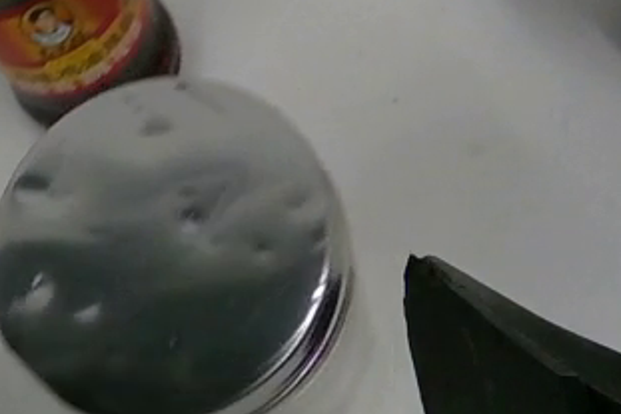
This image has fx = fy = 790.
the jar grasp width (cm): 6
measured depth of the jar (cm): 12
